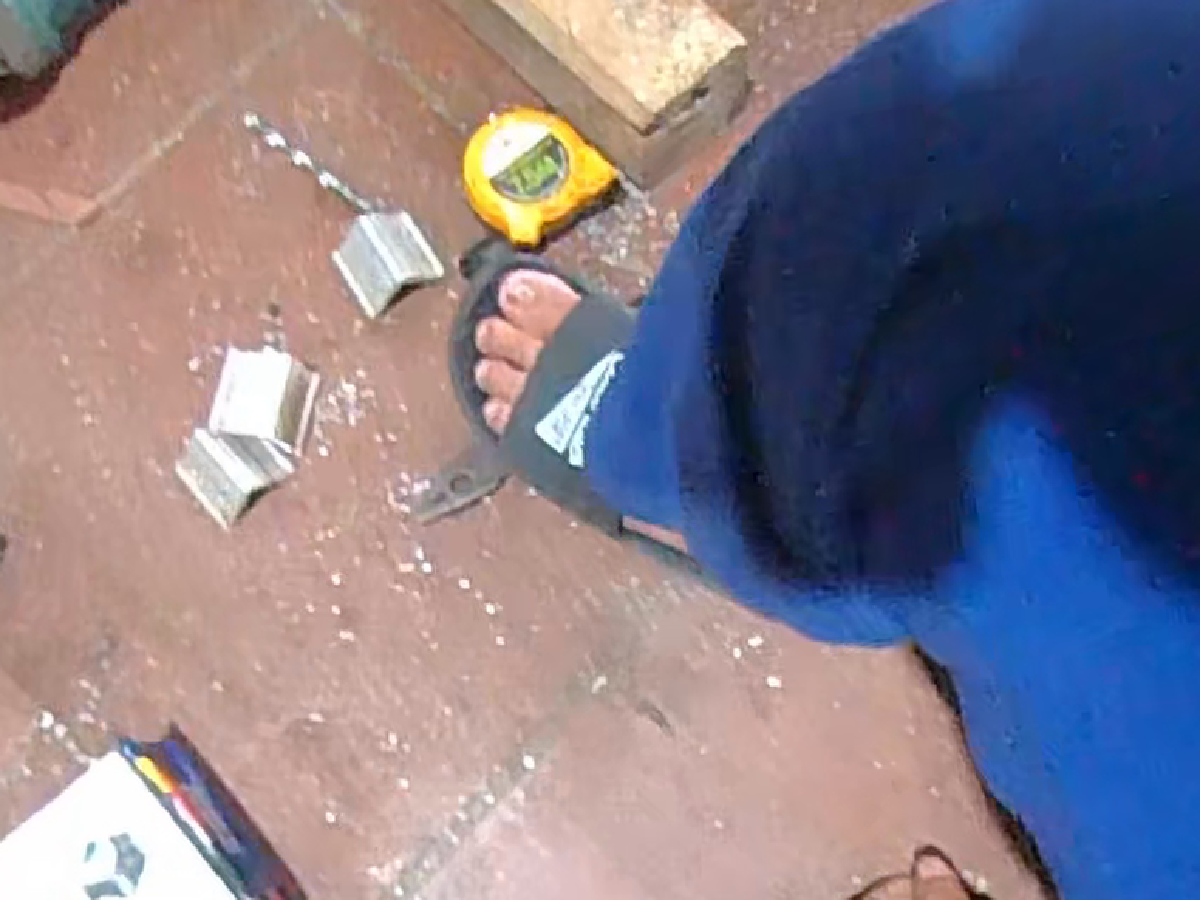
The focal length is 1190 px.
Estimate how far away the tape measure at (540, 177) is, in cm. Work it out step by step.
Edge pixels: (479, 125), (574, 220)
Physical size ~ 7.6 cm
Apparent size = sqrt((574 - 479)**2 + (220 - 125)**2) = 134 px
Distance from the camera = focal length * physical size / apparent size = 1190 * 7.6 / 134 = 67.5 cm
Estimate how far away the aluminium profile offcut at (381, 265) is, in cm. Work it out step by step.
Edge pixels: (358, 216), (403, 291)
Physical size ~ 5.0 cm
Apparent size = sqrt((403 - 358)**2 + (291 - 216)**2) = 87 px
Distance from the camera = focal length * physical size / apparent size = 1190 * 5.0 / 87 = 68.4 cm
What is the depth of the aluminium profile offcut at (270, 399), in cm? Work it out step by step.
Edge pixels: (216, 386), (313, 409)
Physical size ~ 5.5 cm
Apparent size = sqrt((313 - 216)**2 + (409 - 386)**2) = 100 px
Distance from the camera = focal length * physical size / apparent size = 1190 * 5.5 / 100 = 65.5 cm
